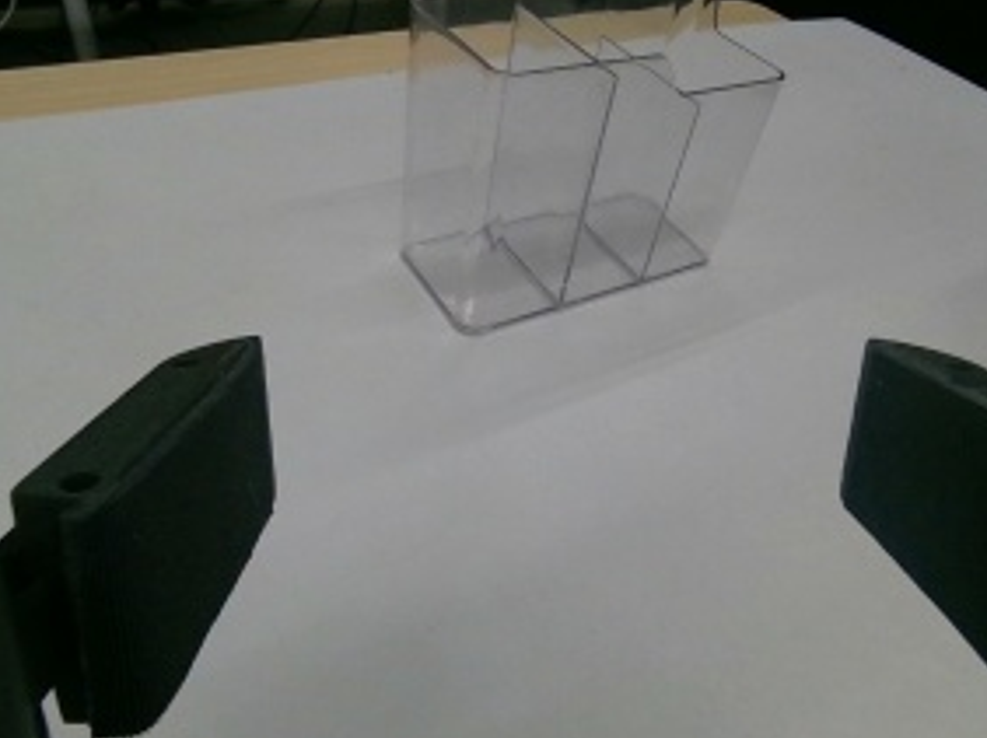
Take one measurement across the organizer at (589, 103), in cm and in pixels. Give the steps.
Actual span ≈ 13.2 cm
Edge pixels: (408, 165), (757, 141)
Span in pixels = √((757 − 408)² + (165 − 141)²) = 350 px
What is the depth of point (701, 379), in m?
0.284
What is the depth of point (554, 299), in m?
0.295
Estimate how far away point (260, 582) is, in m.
0.205
